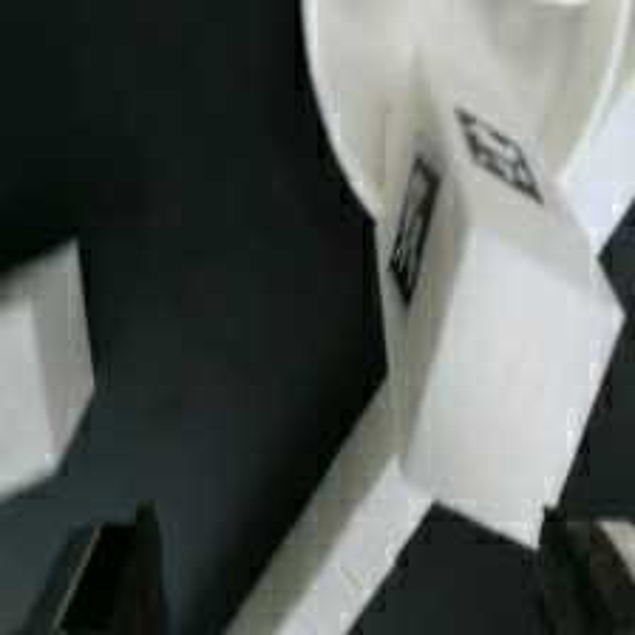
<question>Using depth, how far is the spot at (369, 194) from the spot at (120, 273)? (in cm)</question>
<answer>The distance is about 9.9cm.</answer>
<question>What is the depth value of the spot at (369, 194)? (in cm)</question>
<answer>Somewhere near 14.7cm.</answer>
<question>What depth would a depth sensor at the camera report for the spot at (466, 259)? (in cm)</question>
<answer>8.7cm or so.</answer>
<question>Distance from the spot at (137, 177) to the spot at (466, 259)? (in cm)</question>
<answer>Somewhere around 12.7cm.</answer>
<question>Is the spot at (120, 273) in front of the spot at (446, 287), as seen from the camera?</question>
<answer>No</answer>
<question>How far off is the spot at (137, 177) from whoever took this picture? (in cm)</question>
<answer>Around 16.7cm.</answer>
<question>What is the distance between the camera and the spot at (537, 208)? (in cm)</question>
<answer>10.3cm or so.</answer>
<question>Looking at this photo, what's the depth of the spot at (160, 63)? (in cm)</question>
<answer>Estimated at 15.9cm.</answer>
